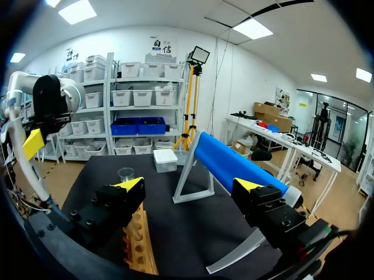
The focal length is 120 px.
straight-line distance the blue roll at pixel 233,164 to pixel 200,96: 239 centimetres
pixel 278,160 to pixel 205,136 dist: 291 centimetres
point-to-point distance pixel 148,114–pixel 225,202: 214 centimetres
